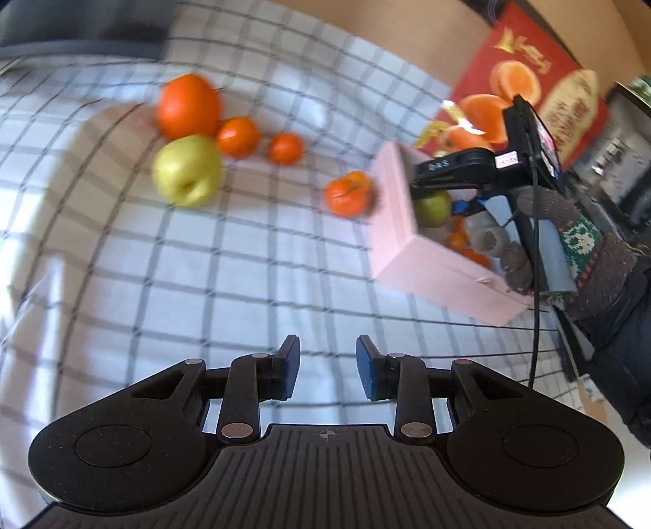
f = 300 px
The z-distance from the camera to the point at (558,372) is 36.1 cm.
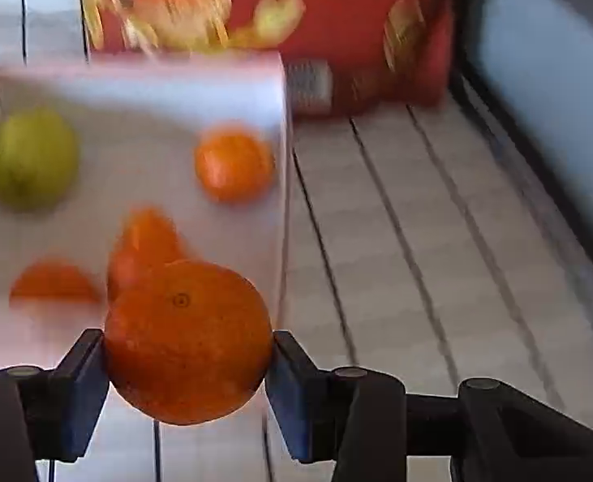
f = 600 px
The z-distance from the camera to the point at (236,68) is 35.0 cm.
